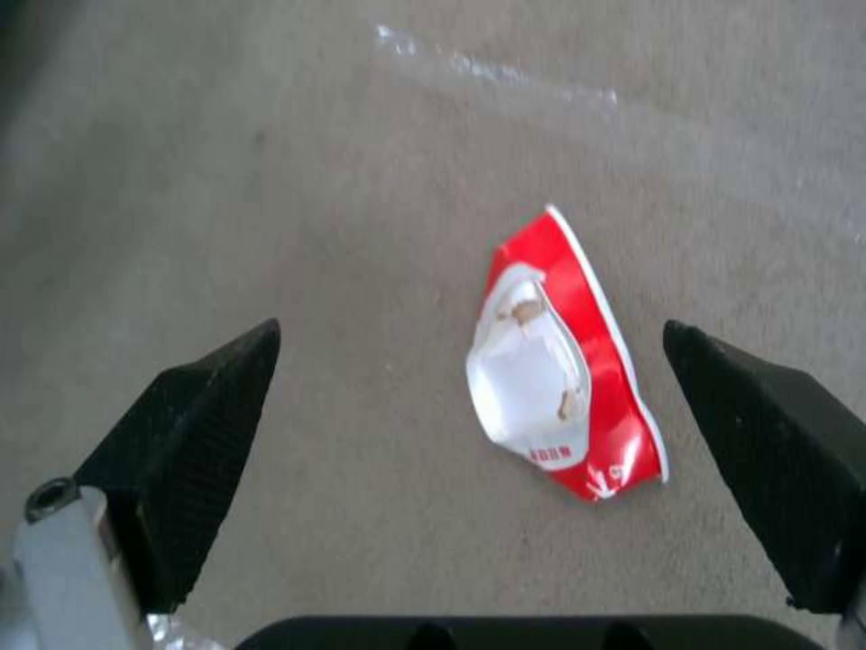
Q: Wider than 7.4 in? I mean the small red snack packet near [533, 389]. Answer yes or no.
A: No.
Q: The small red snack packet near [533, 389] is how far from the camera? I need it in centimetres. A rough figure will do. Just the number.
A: 33
